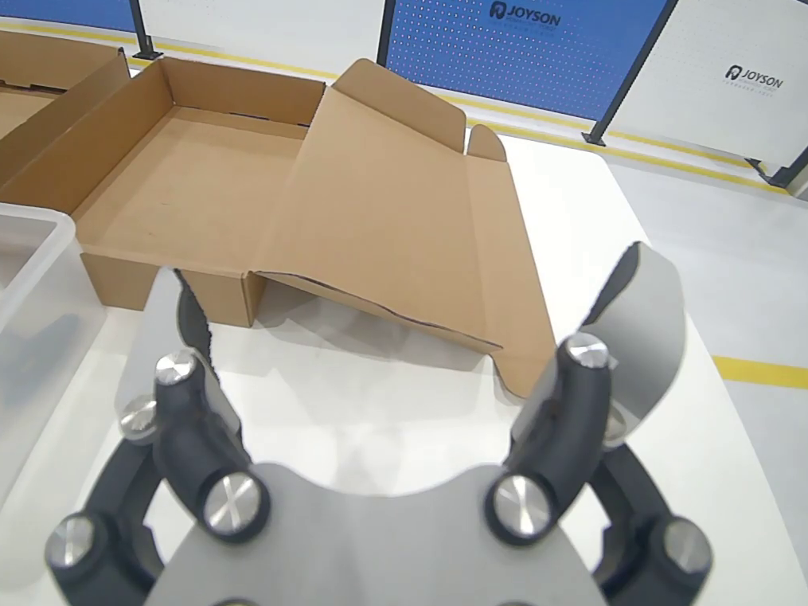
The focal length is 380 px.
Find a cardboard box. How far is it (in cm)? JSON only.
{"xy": [203, 172], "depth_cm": 42.5}
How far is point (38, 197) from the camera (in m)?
0.316
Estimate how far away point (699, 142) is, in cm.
236.9
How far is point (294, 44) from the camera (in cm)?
227.4
